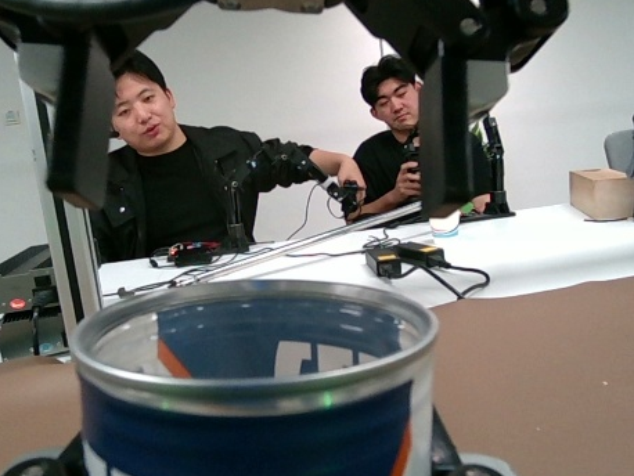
To aim straight at the can, how far up or down in the gripper's own frame should the gripper travel?
=> 3.8 centimeters up.
distance camera the can
=> Approx. 9.0 centimeters.
